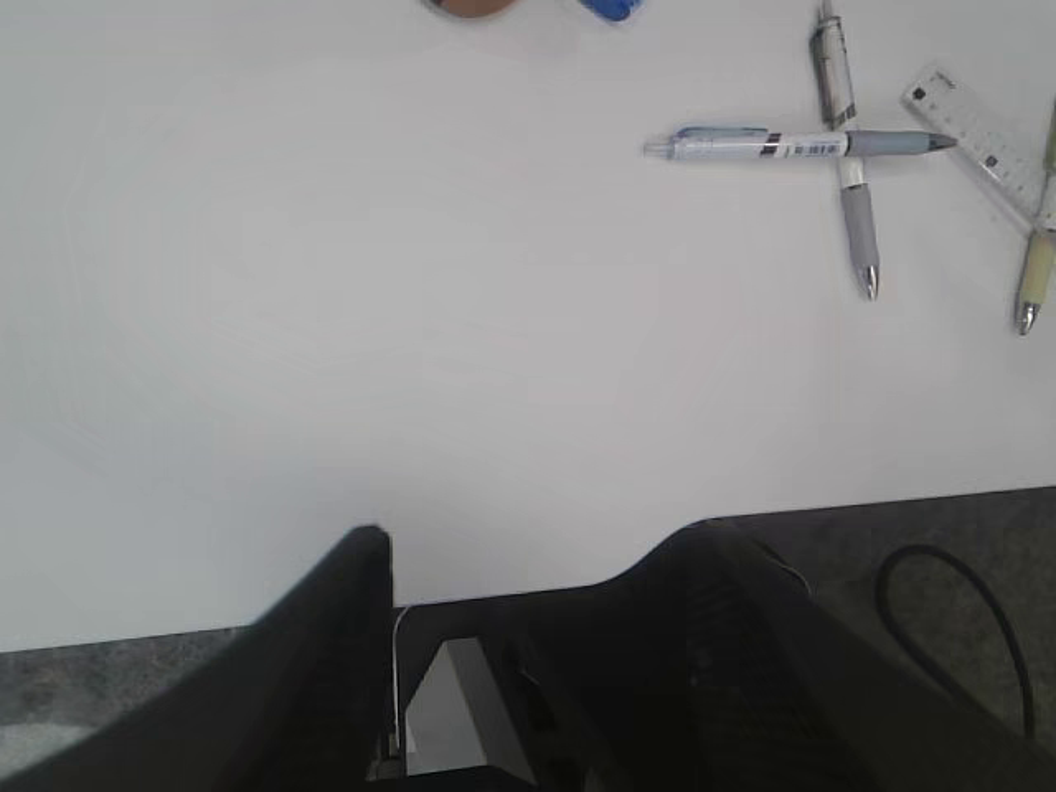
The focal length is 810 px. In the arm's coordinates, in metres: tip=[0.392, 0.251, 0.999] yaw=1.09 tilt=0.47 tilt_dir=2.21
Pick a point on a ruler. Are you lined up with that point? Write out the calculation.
Ruler: at (936, 98)
Where the gripper would land: (421, 469)
Gap right in the image ≈ 0.258 m
Gap up in the image ≈ 0.185 m
Image right, in the arm's axes = (cos(yaw), sin(yaw)) = (cos(1.09), sin(1.09)) = (0.462, 0.887)
Image up, in the arm's axes = (-sin(yaw), cos(yaw)) = (-0.887, 0.462)
Move = gap right × image right + gap up × image up = 0.258 × (0.462, 0.887) + 0.185 × (-0.887, 0.462) = (-0.045, 0.314) m
Target = tip + move = (0.392, 0.251) + (-0.045, 0.314) = (0.347, 0.565) m
Length of the move = √((-0.045)² + 0.314²) = 0.317 m
Lined up (within 0.02 m)? 0.317 ≥ 0.02, so no
